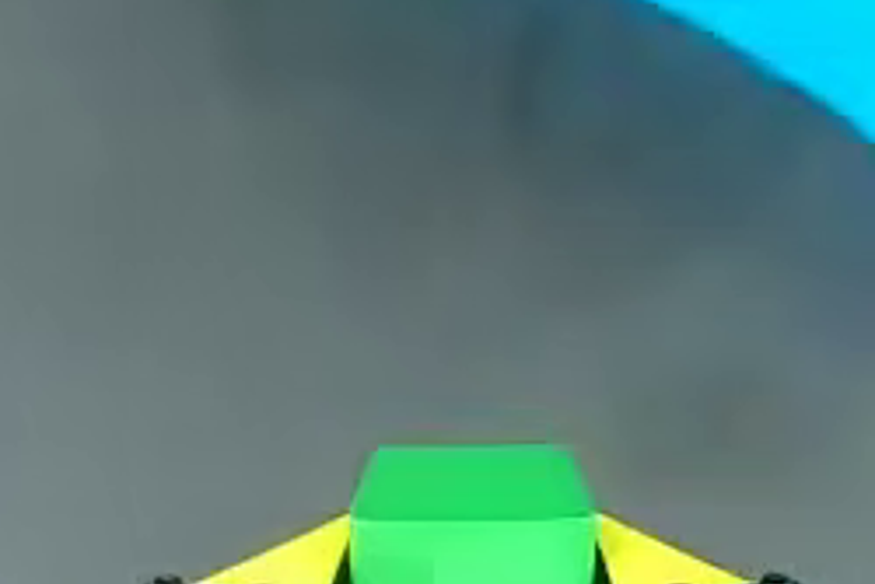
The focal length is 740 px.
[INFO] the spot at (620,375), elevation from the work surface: 0.0 in
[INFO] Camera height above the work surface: 6.0 in
